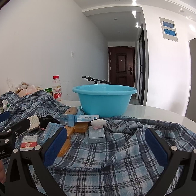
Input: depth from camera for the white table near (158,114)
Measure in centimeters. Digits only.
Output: 39.4
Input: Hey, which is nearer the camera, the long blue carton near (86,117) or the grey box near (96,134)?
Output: grey box
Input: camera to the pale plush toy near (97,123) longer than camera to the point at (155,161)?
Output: yep
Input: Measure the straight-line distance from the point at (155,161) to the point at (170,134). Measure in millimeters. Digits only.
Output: 111
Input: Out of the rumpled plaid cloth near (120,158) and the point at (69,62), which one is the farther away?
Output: point at (69,62)
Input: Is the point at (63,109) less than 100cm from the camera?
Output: yep
